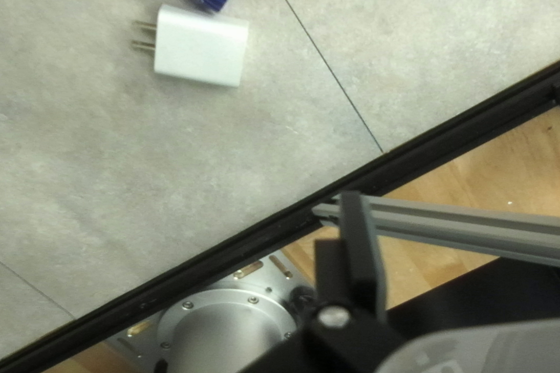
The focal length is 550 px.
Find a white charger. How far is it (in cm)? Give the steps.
Location: (200, 39)
Endpoints: (183, 77), (194, 12)
Span in the image = sqrt((194 - 183)**2 + (77 - 12)**2) = 66 px
Real span ~ 3.9 cm
Depth = focal length * real span / span in the image = 550 * 3.9 / 66 = 32.5 cm
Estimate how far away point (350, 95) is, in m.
0.38
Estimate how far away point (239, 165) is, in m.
0.40
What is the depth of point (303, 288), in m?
0.48
